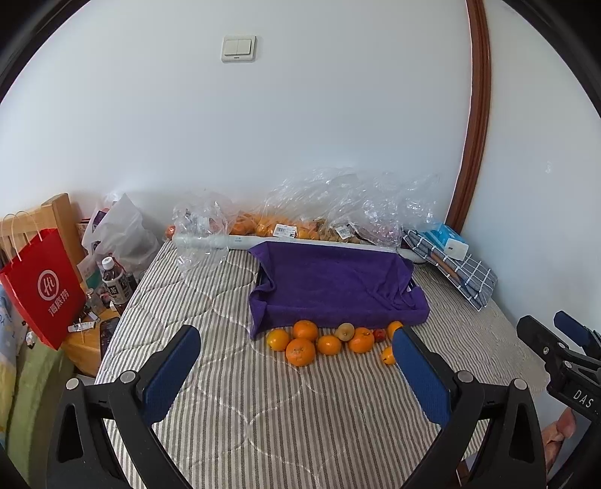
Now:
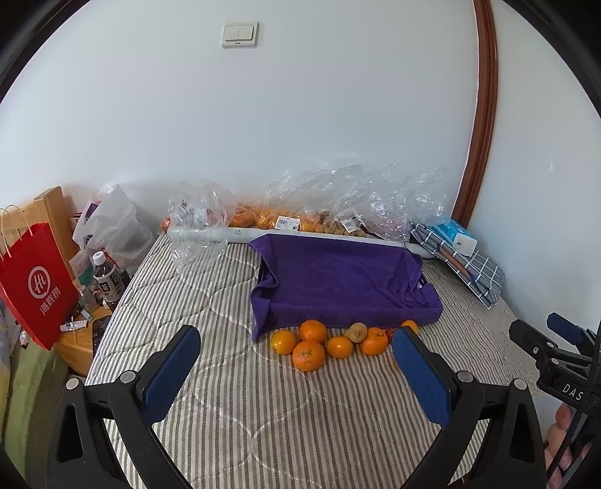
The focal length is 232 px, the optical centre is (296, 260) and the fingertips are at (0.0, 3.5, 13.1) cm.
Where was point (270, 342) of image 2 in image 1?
[266, 340]
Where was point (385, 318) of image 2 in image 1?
[375, 319]
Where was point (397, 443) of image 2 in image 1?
[381, 434]
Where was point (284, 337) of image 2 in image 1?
[279, 335]
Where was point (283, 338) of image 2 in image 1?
[278, 336]
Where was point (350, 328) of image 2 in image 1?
[339, 328]
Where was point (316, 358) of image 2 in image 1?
[307, 354]
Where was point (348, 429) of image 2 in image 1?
[335, 419]
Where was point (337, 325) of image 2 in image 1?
[328, 326]
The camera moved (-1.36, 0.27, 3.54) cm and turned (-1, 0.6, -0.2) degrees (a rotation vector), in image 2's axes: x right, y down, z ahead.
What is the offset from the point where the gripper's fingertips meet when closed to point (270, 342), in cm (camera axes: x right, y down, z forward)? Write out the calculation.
In image 1: (266, 340)
Lens distortion: small
Without the rotation = (266, 340) rotated by (1, -0.6, 0.2) degrees = (263, 335)
Parallax in x = 263 - 270 = -7 px, too small to triangulate
Depth by eye ≈ 29.7 cm
Right of the camera ≈ -3.5 cm
Down from the camera ≈ 11.0 cm
Offset = (right, down, depth) - fingertips = (-3.5, 11.0, 29.7) - (0.0, 3.5, 13.1) = (-3.5, 7.5, 16.6) cm
Between the fingers? no
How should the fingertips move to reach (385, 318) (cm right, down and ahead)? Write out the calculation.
In image 1: (375, 319)
Lens distortion: too large to triangulate
Depth by eye ≈ 34.0 cm
Right of the camera ≈ 14.1 cm
Down from the camera ≈ 9.2 cm
Offset = (right, down, depth) - fingertips = (14.1, 9.2, 34.0) - (0.0, 3.5, 13.1) = (14.1, 5.7, 20.9) cm
Between the fingers? no
